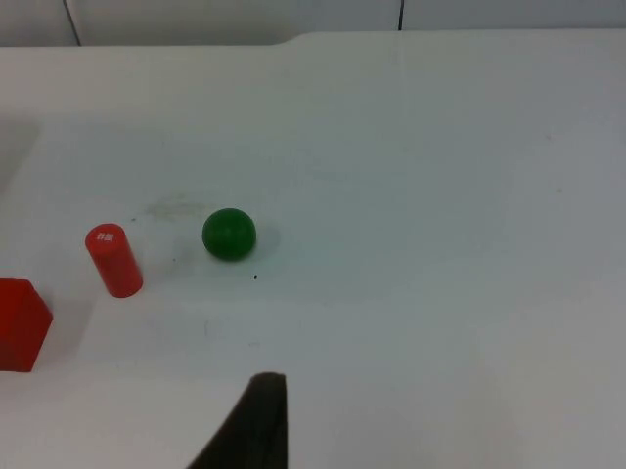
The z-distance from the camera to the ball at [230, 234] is 18.6 inches.
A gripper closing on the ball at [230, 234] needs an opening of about 1.7 inches.
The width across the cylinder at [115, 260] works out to 1.1 inches.
